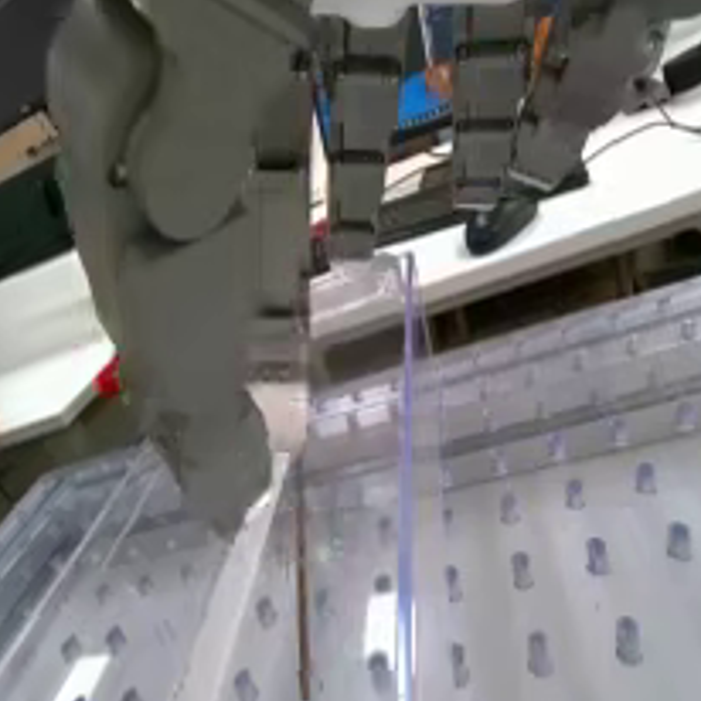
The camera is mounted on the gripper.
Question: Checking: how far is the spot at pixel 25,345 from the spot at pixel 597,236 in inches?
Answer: About 43.5 inches, straight-line.

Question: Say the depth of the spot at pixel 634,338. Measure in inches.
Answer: Roughly 9.3 inches from the viewpoint.

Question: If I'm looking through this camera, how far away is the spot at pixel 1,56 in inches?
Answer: Approximately 38.8 inches.

